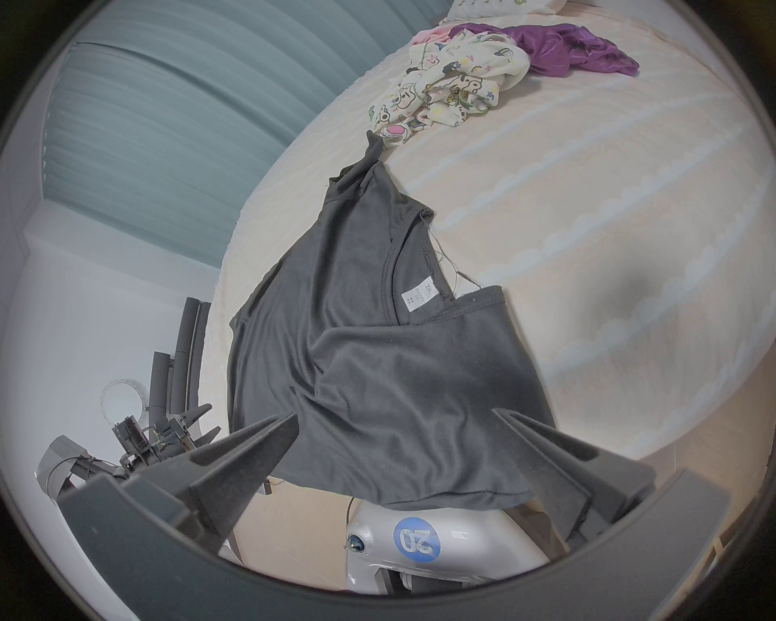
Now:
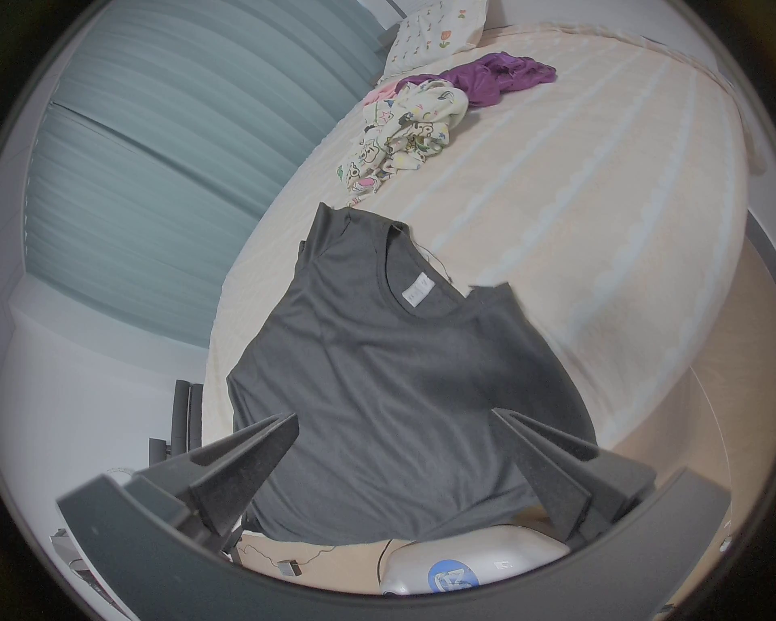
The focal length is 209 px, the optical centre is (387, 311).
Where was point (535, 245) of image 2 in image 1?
[555, 257]
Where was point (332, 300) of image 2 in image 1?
[334, 253]
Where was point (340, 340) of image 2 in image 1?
[332, 297]
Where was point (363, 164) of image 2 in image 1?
[395, 109]
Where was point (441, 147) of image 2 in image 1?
[488, 108]
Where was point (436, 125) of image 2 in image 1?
[486, 82]
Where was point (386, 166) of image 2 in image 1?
[421, 116]
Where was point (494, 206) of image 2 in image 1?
[526, 195]
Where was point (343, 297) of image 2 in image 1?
[345, 252]
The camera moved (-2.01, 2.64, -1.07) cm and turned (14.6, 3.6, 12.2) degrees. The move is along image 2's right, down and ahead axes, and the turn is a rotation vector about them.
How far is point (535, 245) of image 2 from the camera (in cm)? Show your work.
Match in image 1: (555, 257)
Lens distortion: too large to triangulate
Estimated depth: about 15.3 cm
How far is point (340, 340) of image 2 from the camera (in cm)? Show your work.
Match in image 1: (332, 297)
Lens distortion: small
Without the rotation = (332, 297) rotated by (-14.6, -3.6, -12.2) degrees = (320, 365)
Shift in y = 365 - 340 = 25 px
Pixels from centre = 365 - 311 = 54 px
Depth = (focal length * move down - pixels from centre * move ahead) / shift = (209 * 2.64 - 54 * (-1.07)) / 25 = (551.76 - (-57.78)) / 25 = 609.54 / 25 = 24.4 cm
